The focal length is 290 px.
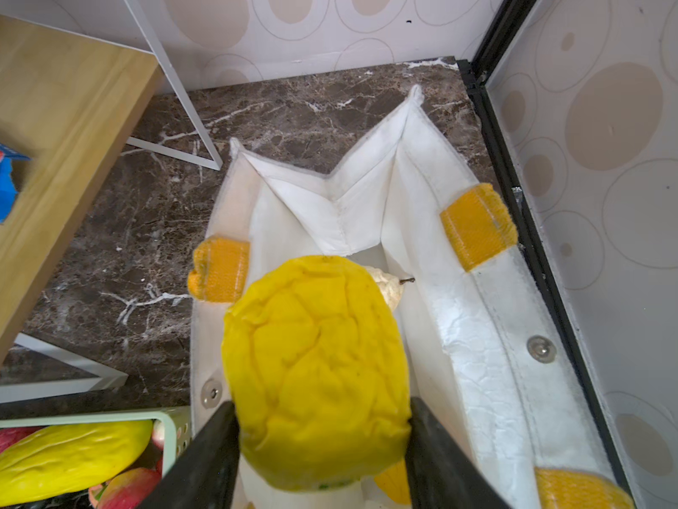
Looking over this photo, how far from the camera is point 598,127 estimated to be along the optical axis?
13.84 inches

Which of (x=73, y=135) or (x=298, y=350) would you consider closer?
(x=298, y=350)

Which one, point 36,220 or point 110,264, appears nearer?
point 36,220

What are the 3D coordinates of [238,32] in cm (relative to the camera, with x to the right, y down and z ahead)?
(-14.6, -29.9, 39.9)

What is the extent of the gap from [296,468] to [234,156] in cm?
16.0

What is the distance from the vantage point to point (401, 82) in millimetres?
461

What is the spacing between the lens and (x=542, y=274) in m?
0.43

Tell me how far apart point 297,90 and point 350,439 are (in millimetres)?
479

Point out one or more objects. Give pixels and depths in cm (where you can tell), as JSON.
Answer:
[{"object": "wrinkled yellow fruit", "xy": [312, 352]}, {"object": "white grocery bag", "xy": [470, 309], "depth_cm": 18.5}]

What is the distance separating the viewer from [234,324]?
0.277ft

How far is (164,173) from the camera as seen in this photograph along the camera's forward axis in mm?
402

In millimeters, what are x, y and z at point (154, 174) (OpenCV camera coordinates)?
(-271, -110, 401)

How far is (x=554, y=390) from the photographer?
0.16 m

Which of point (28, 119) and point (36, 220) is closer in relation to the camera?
point (36, 220)

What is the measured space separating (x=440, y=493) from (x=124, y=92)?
334 mm

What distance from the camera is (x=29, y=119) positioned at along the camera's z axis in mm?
230

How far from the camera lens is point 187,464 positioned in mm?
64

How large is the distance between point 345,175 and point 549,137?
392 millimetres
